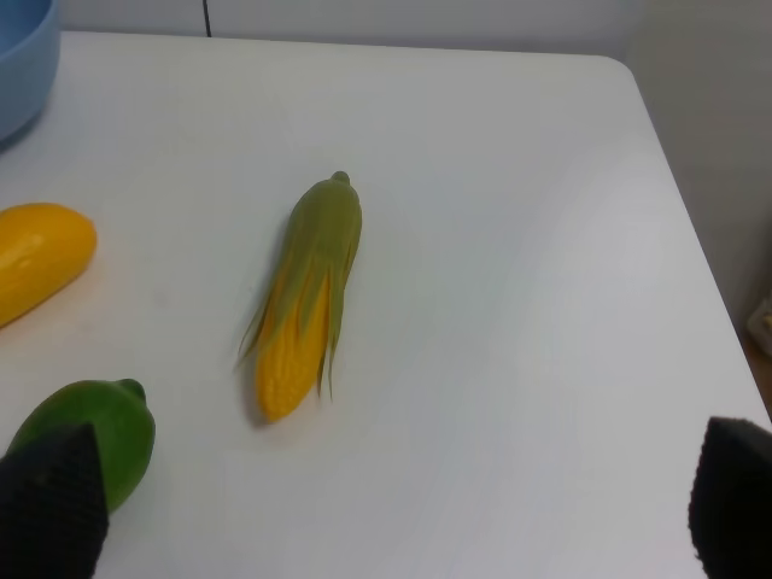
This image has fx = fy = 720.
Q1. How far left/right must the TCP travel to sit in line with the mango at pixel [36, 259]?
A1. 208 millimeters to the left

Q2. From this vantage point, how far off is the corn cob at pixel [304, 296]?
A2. 420 millimeters

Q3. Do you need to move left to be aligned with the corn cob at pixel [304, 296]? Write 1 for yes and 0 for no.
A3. 1

